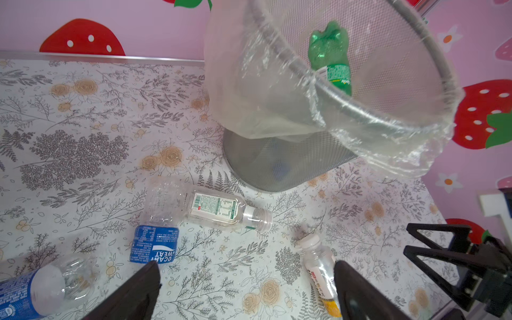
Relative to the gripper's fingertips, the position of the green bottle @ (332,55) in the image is higher.
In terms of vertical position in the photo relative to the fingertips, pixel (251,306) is further down.
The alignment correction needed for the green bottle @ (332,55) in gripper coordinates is 5.2 in right and 4.3 in up.
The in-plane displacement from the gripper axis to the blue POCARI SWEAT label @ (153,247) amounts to 5.2 in left and 4.7 in down.
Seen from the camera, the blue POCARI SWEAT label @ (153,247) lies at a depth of 10.0 in.
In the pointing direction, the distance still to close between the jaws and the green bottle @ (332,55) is 10.1 in.
